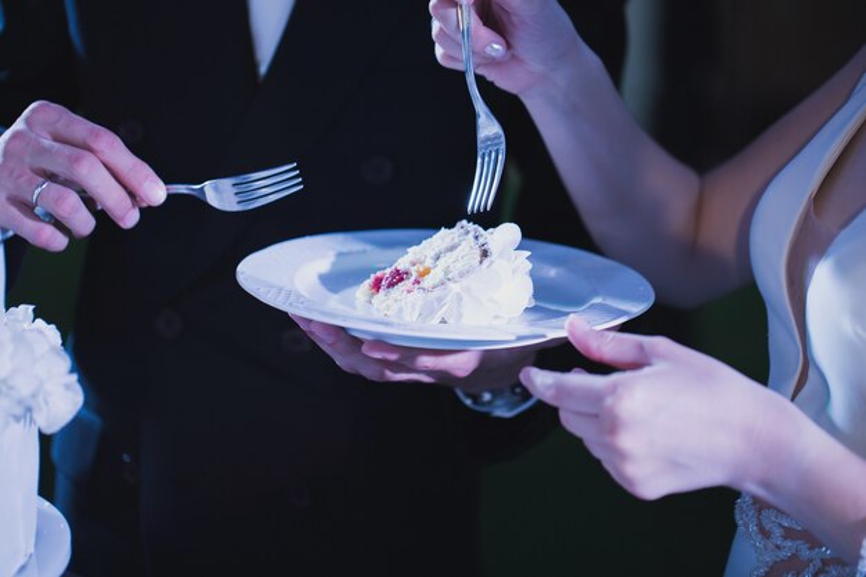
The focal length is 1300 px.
Judging from the image, the slice of cake is about 114 mm long.
